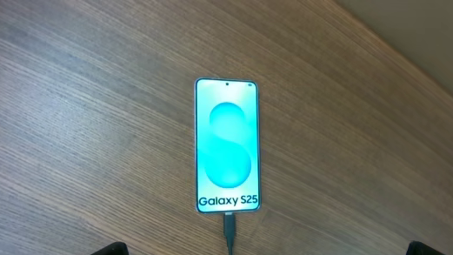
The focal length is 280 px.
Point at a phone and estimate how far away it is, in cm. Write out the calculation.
Pixel: (227, 97)
Edges: (226, 79), (228, 212)
Apparent span = sqrt((228 - 226)**2 + (212 - 79)**2) = 133 px
Real span ~ 14.9 cm
Depth = focal length * real span / apparent span = 280 * 14.9 / 133 = 31.4 cm
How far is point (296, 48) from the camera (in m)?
0.358
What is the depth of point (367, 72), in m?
0.388
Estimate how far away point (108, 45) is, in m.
0.293
